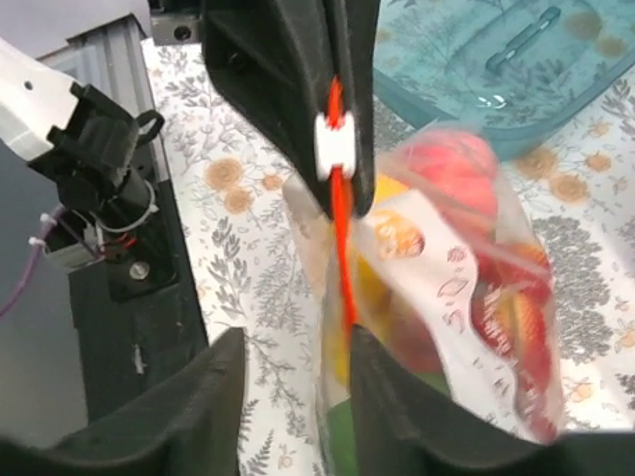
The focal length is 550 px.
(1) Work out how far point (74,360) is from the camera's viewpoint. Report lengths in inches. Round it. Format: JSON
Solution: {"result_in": 20}
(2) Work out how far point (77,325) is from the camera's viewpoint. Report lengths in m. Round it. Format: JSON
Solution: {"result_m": 0.51}
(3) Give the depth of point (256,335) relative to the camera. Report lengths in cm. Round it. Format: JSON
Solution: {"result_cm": 48}
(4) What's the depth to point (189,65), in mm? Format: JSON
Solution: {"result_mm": 665}
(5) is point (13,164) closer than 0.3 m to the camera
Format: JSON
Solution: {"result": false}
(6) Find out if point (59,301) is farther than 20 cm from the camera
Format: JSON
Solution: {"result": true}
